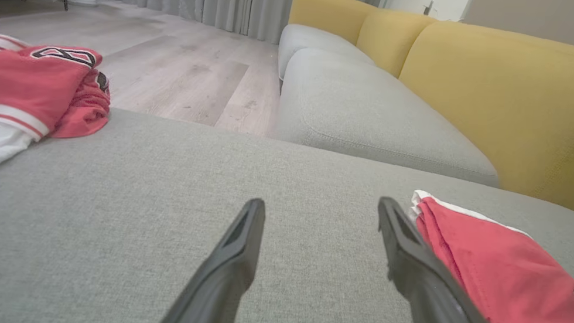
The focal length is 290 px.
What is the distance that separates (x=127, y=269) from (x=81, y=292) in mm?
28

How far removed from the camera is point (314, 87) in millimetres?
850

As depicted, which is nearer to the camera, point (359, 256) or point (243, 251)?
point (243, 251)

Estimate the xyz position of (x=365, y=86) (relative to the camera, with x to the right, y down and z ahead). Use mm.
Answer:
(264, -250, 952)

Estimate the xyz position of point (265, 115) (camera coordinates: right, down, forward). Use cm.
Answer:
(-10.6, -23.4, 151.2)

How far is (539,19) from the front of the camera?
3.556ft

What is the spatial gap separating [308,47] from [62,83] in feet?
4.710

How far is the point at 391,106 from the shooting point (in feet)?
2.630

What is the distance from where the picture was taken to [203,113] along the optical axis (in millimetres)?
1366

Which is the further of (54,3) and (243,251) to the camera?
(54,3)

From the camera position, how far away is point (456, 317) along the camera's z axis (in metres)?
0.056

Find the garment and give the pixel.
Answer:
[507,288]

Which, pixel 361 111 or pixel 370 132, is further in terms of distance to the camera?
pixel 361 111

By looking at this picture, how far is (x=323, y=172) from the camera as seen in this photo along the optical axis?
1.208ft

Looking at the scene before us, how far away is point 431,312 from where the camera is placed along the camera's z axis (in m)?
0.061

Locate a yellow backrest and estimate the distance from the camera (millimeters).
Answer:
(530,107), 694 millimeters

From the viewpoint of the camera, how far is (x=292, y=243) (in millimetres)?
246

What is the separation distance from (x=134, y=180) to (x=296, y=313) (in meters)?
0.194

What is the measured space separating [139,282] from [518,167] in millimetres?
868
